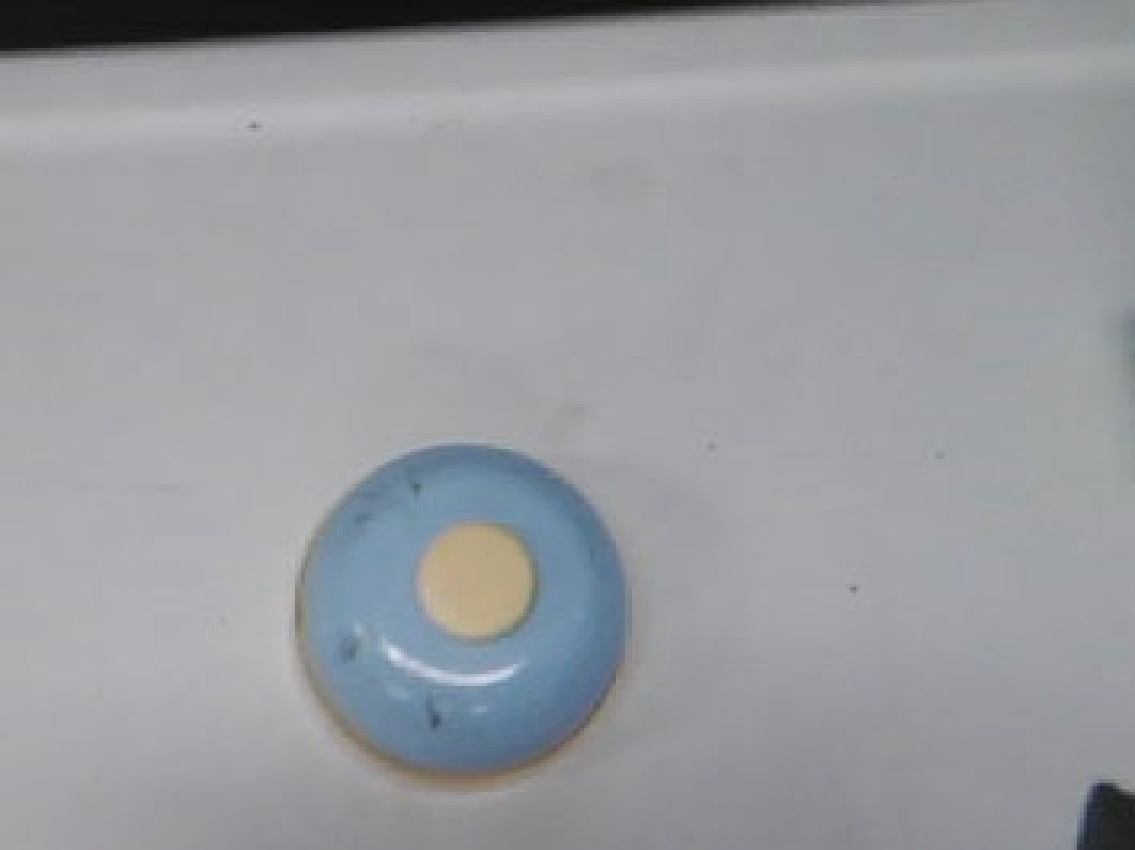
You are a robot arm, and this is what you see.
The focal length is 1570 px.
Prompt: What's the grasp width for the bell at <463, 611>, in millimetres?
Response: Probably around 59 millimetres.

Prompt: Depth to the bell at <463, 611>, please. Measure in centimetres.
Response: Close to 26.6 centimetres.

